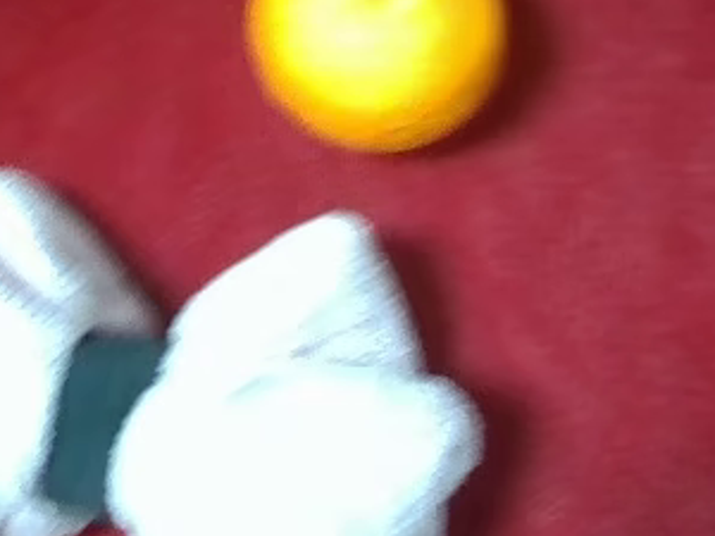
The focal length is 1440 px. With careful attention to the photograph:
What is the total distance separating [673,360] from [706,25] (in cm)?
11.2

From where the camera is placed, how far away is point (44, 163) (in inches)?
18.45

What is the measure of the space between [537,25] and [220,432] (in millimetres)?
189

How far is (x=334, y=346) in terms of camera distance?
0.395 meters

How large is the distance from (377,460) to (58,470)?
0.086m

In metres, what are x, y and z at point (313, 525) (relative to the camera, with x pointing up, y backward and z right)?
(-0.064, -0.359, -0.011)

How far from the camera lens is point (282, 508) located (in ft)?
1.178

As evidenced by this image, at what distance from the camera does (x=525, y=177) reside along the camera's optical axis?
46.5 centimetres

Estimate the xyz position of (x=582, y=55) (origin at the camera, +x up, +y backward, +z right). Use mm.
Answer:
(69, -474, 73)

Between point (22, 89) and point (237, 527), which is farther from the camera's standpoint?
point (22, 89)

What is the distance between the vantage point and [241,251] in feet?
1.513

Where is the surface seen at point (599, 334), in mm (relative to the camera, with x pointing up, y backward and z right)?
(-21, -454, 75)

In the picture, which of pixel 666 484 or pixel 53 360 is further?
pixel 666 484

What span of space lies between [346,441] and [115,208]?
13.7 cm

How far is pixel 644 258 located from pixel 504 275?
0.145 feet

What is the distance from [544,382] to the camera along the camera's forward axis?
0.451 m

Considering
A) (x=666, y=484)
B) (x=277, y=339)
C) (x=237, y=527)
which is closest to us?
(x=237, y=527)

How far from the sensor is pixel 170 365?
384 mm

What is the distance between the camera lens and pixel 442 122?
42.7 cm

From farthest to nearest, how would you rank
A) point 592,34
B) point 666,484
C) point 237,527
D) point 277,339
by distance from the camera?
point 592,34, point 666,484, point 277,339, point 237,527

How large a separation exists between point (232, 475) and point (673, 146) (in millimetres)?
191

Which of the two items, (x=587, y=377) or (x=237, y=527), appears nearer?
(x=237, y=527)

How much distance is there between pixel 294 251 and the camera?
0.404 m
